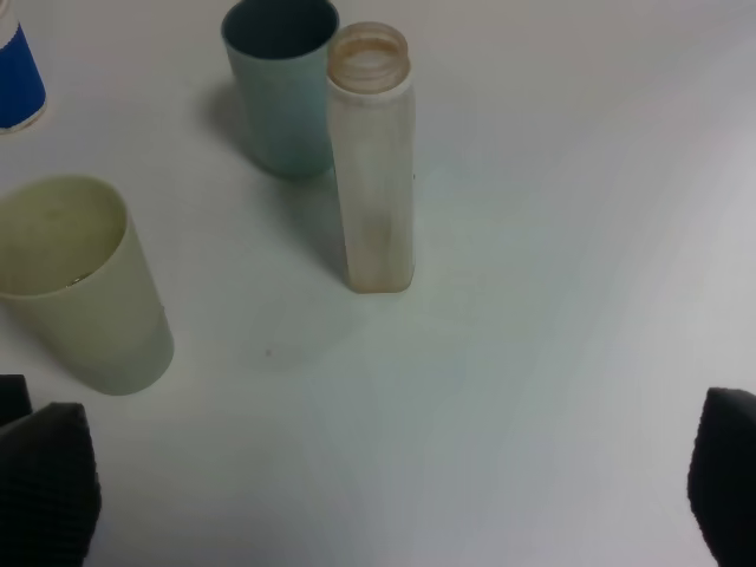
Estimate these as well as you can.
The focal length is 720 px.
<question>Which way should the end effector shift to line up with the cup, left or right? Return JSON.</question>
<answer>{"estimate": "left"}</answer>
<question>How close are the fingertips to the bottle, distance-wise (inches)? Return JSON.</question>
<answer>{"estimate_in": 9.2}</answer>
